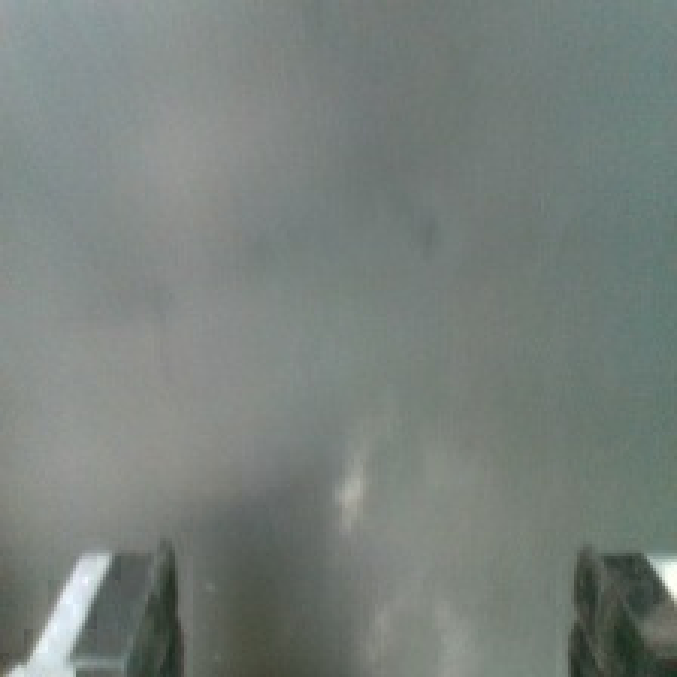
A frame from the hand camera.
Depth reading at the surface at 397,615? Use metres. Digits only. 0.140
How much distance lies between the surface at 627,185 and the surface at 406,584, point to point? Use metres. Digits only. 0.090
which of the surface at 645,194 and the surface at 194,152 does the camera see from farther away surface at 645,194
